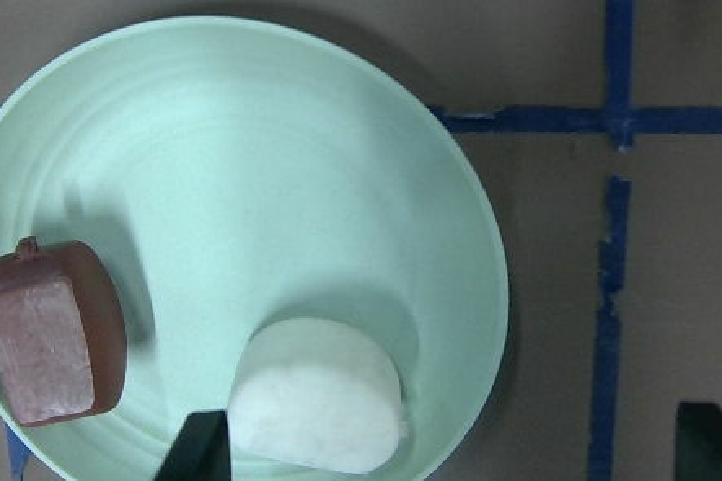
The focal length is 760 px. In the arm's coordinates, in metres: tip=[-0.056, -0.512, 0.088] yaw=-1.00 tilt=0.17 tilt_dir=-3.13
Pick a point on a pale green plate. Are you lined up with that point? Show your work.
Pale green plate: at (251, 180)
Spot straight below the gripper: (453, 244)
Offset right in the picture ≈ -0.074 m
Offset up in the picture ≈ 0.020 m
Picture right, in the arm's axes = (cos(yaw), sin(yaw)) = (cos(-1.00), sin(-1.00)) = (0.540, -0.841)
Picture up, in the arm's axes = (-sin(yaw), cos(yaw)) = (0.841, 0.540)
Move = offset right × picture right + offset up × picture up = -0.074 × (0.540, -0.841) + 0.020 × (0.841, 0.540) = (-0.023, 0.073) m
Target = tip + move = (-0.056, -0.512) + (-0.023, 0.073) = (-0.079, -0.439) m
Distance to move = √((-0.023)² + 0.073²) = 0.077 m
Lined up (within 0.02 m)? 0.077 ≥ 0.02, so no
